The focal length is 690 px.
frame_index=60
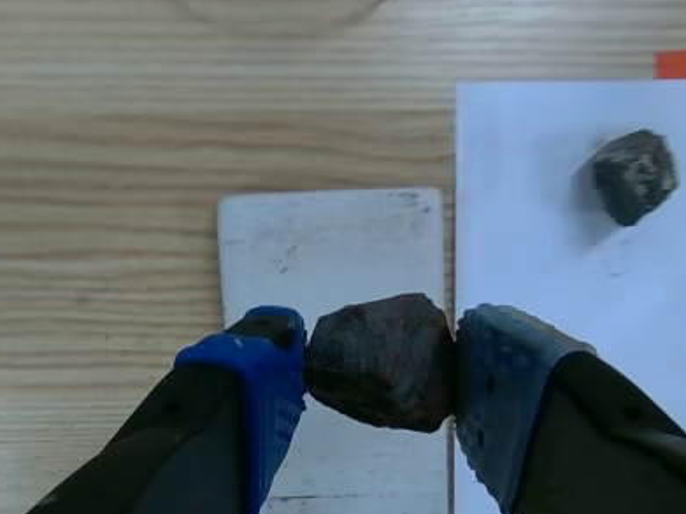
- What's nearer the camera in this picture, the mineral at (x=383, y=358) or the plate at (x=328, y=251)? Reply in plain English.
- The mineral is closest.
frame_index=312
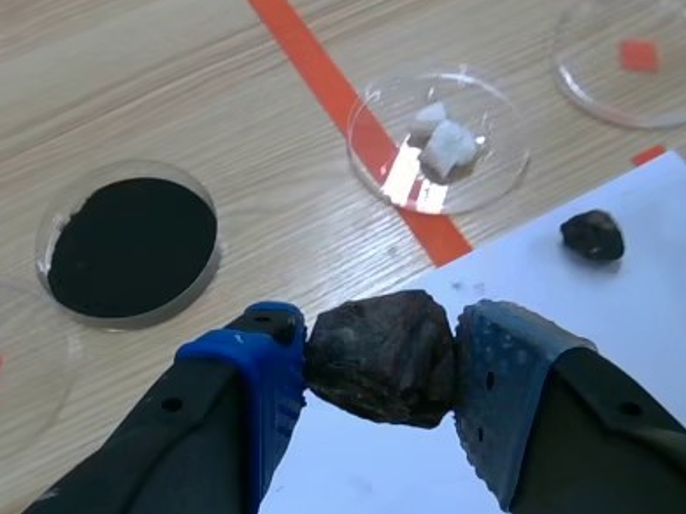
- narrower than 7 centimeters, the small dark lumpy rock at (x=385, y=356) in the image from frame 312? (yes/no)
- Yes.
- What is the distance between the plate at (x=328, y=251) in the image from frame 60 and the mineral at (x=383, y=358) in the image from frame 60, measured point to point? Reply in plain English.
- Estimated: 6.7 centimeters.
